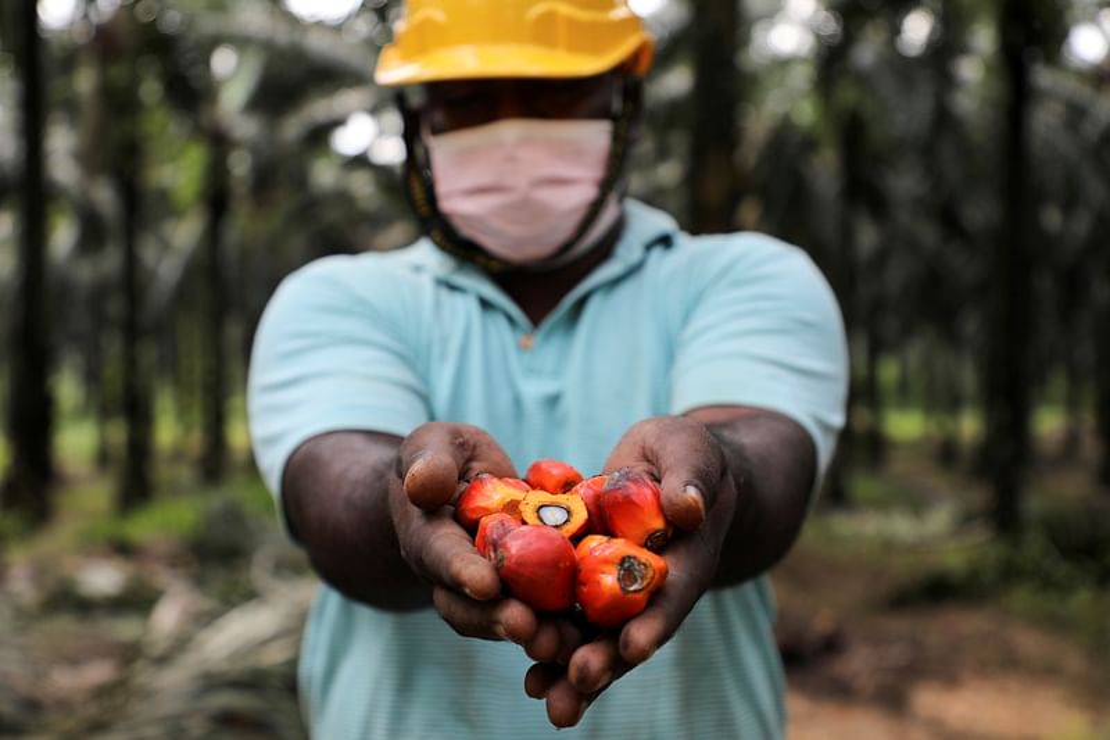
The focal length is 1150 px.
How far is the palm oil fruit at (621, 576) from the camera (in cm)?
116.7
